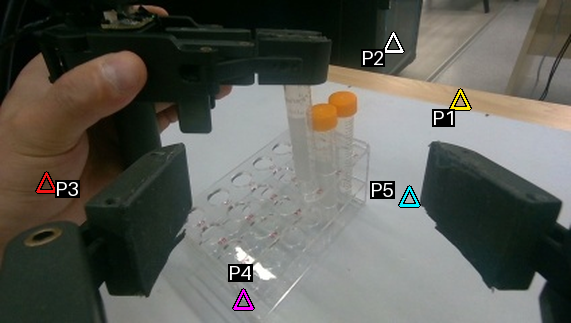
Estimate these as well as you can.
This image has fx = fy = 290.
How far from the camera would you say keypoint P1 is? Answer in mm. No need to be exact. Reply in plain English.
Keypoint P1 appears at a camera distance of 444 mm.
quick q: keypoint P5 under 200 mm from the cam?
No
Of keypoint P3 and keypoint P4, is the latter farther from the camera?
Yes
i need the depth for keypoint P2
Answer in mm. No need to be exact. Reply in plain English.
The camera sees keypoint P2 at a depth of 1666 mm.
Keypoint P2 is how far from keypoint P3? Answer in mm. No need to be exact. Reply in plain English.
The straight-line distance between keypoint P3 and keypoint P2 is 1829 mm.
